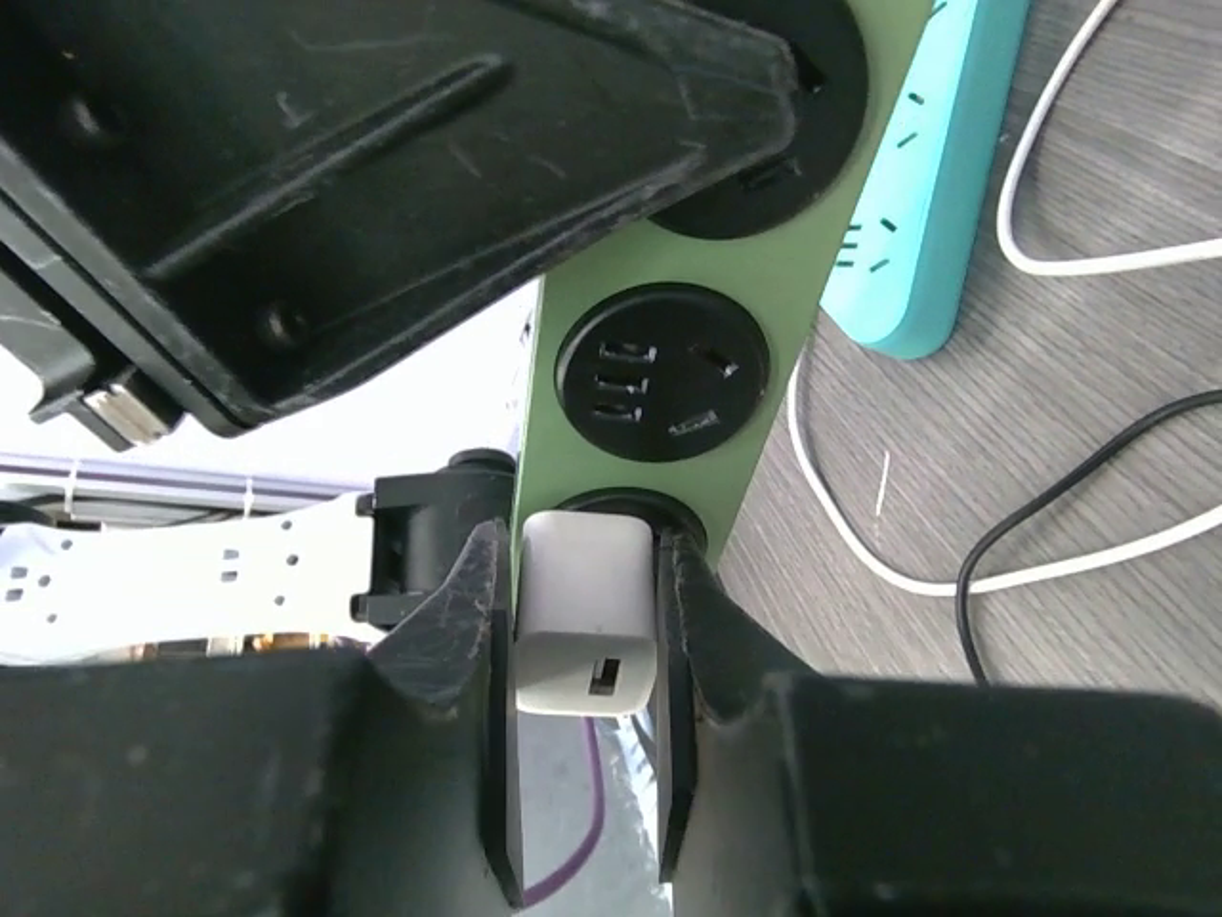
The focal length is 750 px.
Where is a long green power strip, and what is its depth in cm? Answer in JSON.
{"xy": [800, 264], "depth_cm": 11.1}
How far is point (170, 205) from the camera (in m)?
0.090
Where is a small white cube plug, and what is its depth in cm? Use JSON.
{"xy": [587, 608], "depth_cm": 12.7}
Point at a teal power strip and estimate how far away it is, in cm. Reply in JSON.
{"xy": [936, 172], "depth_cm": 23.6}
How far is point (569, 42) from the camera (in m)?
0.082
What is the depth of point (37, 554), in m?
0.340
